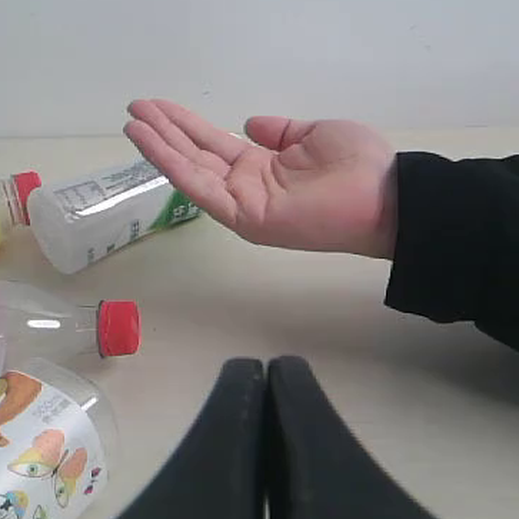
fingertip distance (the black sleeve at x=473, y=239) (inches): 8.6
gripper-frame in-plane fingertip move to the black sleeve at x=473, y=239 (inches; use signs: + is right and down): [3.9, 1.8]
